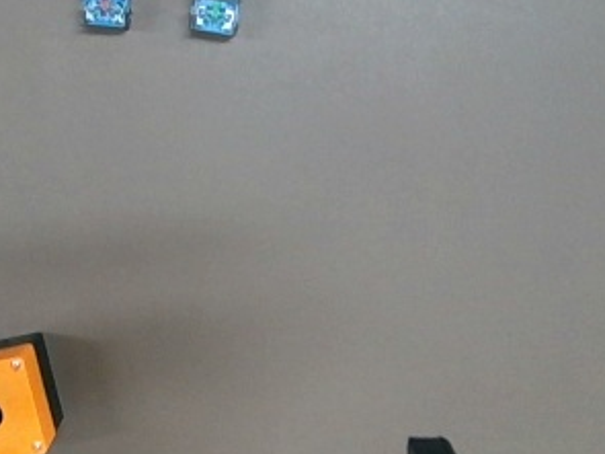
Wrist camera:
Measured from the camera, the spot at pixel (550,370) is 68.0 cm away.
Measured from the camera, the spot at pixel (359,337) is 66.1 cm away.
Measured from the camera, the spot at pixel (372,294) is 65.6 cm away.
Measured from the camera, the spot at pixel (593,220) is 66.0 cm away.
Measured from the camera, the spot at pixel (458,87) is 63.2 cm away.
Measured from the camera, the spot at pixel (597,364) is 68.2 cm away.
